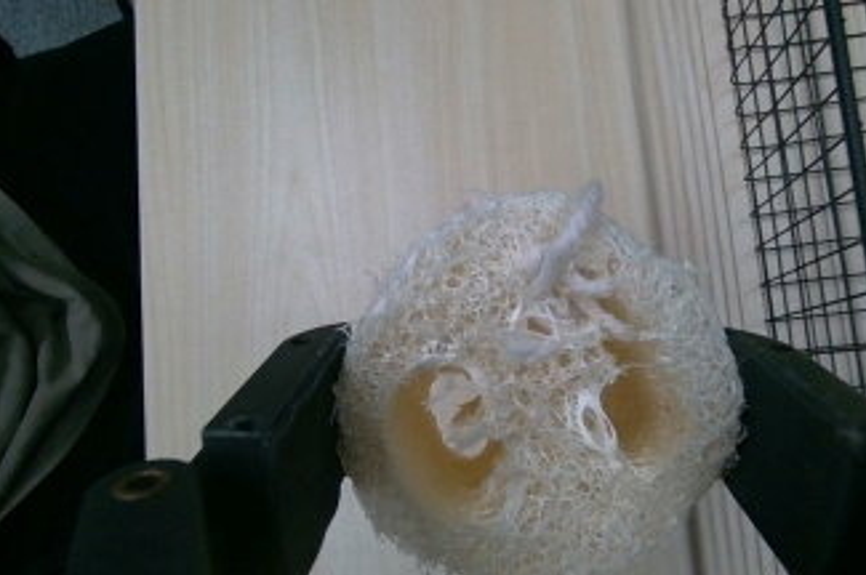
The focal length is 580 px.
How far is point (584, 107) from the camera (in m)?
0.227
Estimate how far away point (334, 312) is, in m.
0.229
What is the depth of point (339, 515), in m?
0.220
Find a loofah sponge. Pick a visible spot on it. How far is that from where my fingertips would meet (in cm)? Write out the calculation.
Where the fingertips would meet: at (519, 352), depth ~ 11.2 cm
Loofah sponge: at (539, 387), depth ~ 7.2 cm
Forward = object depth - fingertip depth = 7.2 - 11.2 = -4.0 cm
Right of the fingertips ~ -0.1 cm
Down from the fingertips ~ 0.2 cm
Distance = sqrt(forward**2 + right**2 + down**2) = sqrt((-4.0)**2 + (-0.1)**2 + 0.2**2) = 4.0 cm
